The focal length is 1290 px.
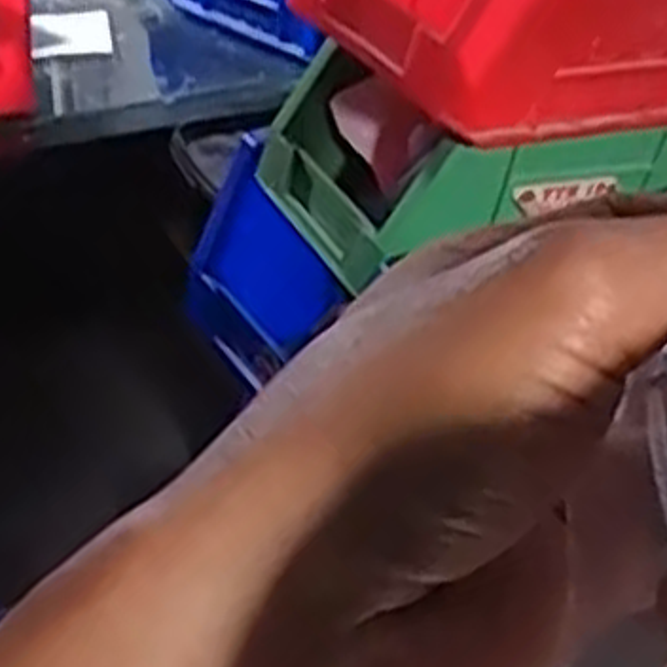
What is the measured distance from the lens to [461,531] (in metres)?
0.198

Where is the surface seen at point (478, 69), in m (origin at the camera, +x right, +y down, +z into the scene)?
(0.051, -0.094, 0.483)

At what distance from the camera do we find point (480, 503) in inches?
7.80

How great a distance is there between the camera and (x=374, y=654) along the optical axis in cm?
19.6

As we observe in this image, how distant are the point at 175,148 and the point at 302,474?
611mm

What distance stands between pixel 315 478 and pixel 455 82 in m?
0.311

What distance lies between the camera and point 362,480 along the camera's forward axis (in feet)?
0.630

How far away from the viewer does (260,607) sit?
0.190 metres

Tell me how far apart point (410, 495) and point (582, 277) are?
41mm

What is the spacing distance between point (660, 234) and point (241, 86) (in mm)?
680

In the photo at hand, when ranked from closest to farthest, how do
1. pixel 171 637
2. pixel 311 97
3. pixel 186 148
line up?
pixel 171 637, pixel 311 97, pixel 186 148

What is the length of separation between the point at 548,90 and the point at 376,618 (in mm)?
352

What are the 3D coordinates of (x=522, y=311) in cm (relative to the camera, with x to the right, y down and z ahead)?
(2.8, -0.3, 19.6)

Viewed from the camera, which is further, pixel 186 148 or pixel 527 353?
pixel 186 148

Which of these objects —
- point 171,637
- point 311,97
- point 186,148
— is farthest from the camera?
point 186,148

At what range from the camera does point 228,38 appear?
35.55 inches

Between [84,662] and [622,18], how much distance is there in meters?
0.390

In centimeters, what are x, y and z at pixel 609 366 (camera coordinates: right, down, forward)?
(4.1, 0.5, 19.7)

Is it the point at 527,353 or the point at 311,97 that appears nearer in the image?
the point at 527,353

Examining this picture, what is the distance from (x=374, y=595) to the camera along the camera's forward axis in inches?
7.65

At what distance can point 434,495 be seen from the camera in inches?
7.64

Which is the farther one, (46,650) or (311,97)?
(311,97)

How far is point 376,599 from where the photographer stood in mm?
195
